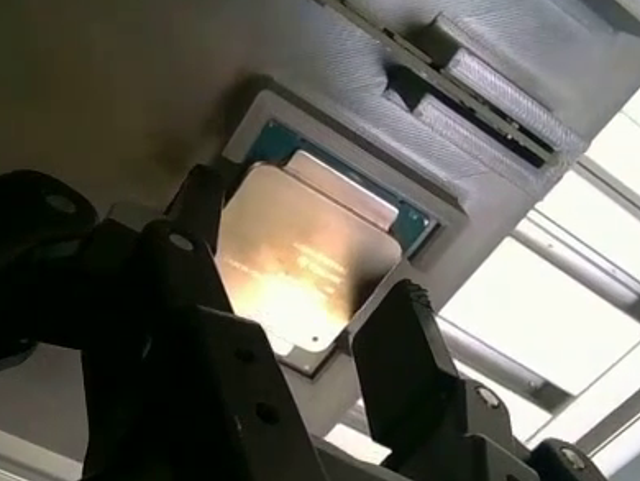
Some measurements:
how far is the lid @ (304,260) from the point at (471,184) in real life approx. 1.8 inches
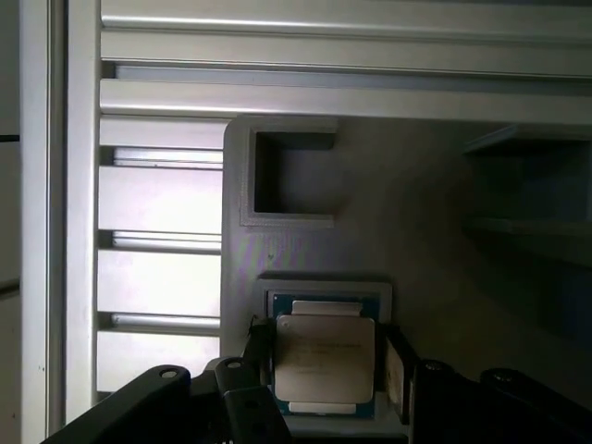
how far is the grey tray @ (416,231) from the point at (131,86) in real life approx. 5.8 inches
